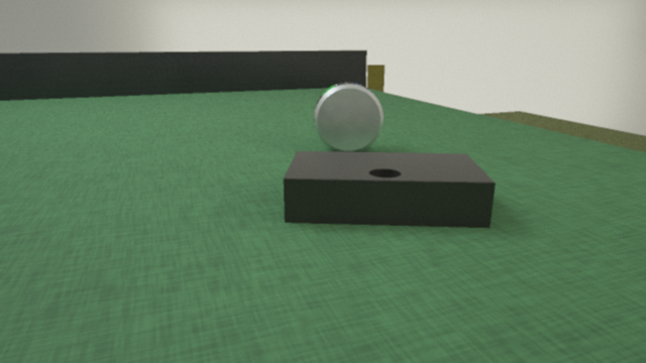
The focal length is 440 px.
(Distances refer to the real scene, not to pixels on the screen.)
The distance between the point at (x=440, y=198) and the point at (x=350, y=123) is 23 cm.
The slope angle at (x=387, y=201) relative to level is 90°.
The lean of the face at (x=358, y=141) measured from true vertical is 1°.
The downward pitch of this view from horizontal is 18°.
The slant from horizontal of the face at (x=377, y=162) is 0°.
